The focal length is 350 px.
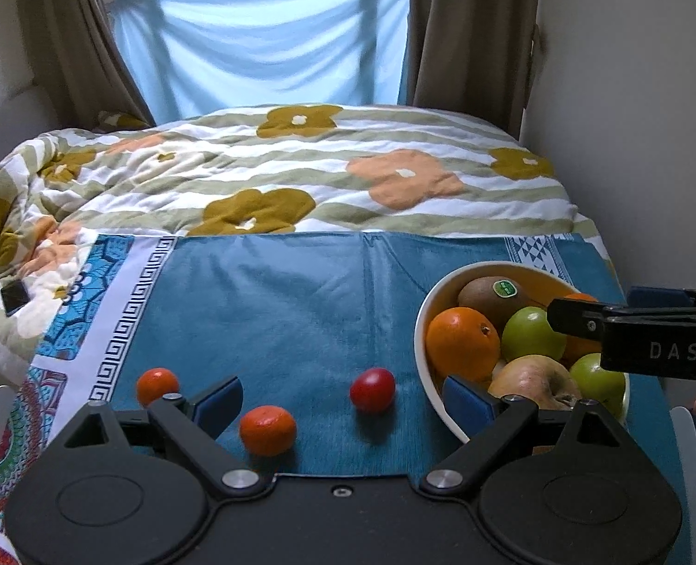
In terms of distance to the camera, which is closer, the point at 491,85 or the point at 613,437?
the point at 613,437

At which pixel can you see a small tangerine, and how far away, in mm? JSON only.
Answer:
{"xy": [268, 429], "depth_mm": 203}

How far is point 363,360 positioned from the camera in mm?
271

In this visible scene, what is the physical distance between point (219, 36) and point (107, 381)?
149.1cm

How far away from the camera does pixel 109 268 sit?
34.0cm

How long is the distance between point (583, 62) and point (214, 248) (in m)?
1.210

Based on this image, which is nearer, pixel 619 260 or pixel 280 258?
pixel 280 258

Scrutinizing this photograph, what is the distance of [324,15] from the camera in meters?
1.117

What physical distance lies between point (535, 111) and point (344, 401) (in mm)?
1389

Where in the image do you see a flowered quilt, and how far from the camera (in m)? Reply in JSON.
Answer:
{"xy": [301, 175], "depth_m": 0.794}

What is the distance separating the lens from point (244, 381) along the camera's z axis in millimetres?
255

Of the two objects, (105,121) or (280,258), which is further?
(105,121)

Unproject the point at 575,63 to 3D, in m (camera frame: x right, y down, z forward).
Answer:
(0.763, -0.751, 0.795)

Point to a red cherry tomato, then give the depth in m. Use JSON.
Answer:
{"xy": [372, 389], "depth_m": 0.230}

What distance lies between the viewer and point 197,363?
0.264 meters

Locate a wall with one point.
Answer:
[627,142]

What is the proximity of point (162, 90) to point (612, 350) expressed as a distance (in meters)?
1.769

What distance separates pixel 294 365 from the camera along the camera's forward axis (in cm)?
26.6

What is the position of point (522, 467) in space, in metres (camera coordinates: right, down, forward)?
(0.037, 0.039, 0.059)

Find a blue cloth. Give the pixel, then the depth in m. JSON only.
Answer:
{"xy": [279, 304], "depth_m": 0.308}

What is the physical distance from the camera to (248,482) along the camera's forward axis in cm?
5.8

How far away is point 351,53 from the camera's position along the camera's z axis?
125.5 cm
